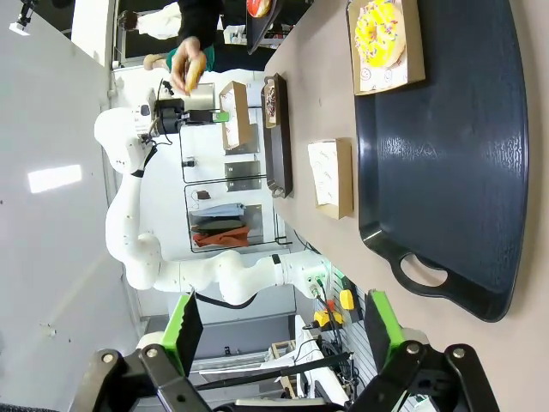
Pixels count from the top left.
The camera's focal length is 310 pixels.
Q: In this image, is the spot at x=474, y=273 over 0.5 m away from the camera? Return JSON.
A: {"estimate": false}
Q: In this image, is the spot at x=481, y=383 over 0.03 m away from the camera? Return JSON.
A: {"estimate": true}
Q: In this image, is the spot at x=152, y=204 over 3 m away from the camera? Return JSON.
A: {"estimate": true}
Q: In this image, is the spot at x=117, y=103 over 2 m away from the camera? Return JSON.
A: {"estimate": true}
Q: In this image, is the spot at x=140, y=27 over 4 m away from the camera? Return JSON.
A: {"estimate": false}
